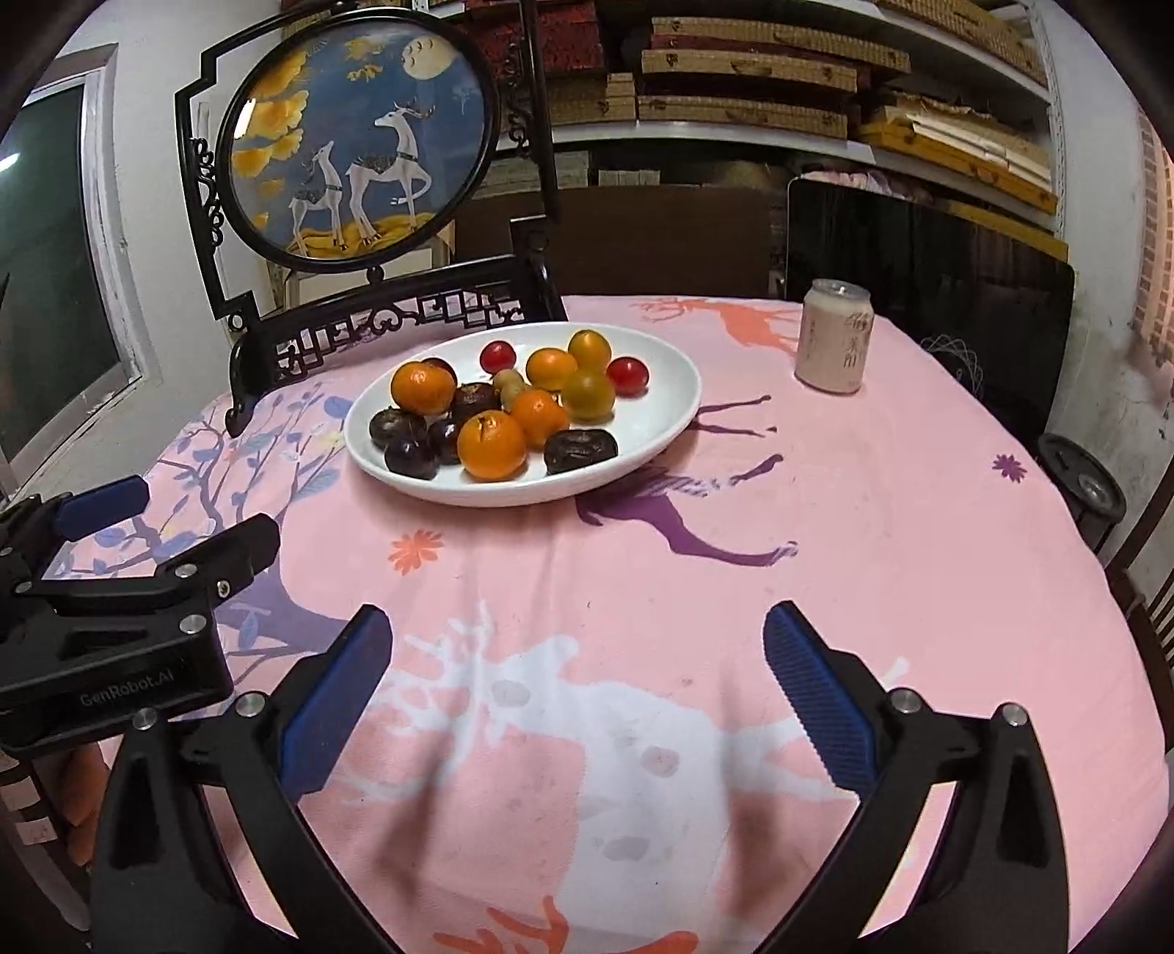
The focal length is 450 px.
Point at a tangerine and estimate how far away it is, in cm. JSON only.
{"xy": [491, 442], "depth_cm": 25.4}
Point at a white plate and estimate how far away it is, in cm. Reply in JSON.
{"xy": [646, 422], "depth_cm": 30.8}
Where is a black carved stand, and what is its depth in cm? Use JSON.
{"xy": [279, 349], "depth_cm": 42.4}
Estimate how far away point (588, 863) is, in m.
0.11
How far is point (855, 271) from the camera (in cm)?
84.5
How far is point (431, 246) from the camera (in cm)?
105.6
